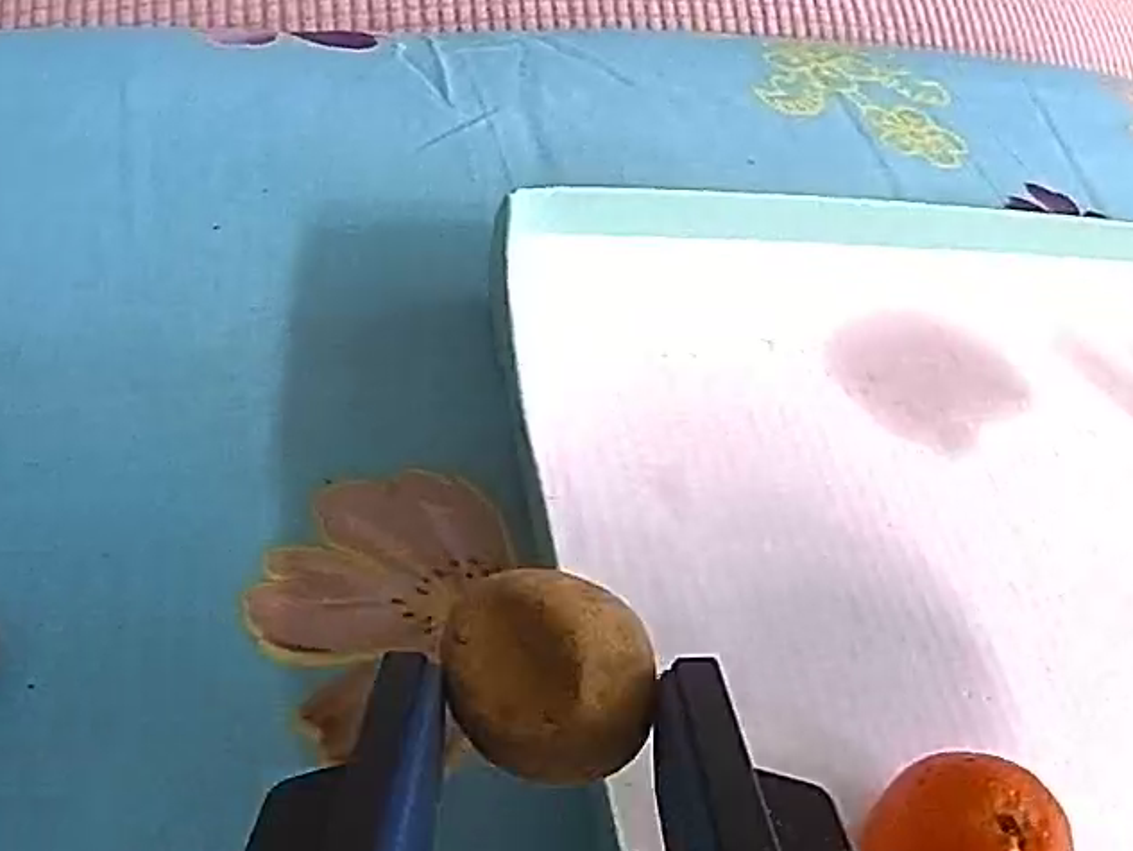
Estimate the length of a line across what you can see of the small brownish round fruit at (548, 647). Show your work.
Real size ≈ 2.4 cm
Endpoints: (548, 570), (548, 782)
Apparent size = 782 - 570 = 212 px
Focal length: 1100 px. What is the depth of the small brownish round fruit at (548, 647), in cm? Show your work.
Distance from the camera = focal length * real size / apparent size = 1100 * 2.4 / 212 = 12.5 cm
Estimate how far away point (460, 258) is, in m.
0.274
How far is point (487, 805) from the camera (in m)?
0.183
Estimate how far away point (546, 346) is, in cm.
25.4
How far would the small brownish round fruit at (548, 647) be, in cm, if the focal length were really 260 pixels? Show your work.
Distance from the camera = focal length * real size / apparent size = 260 * 2.4 / 212 = 2.9 cm
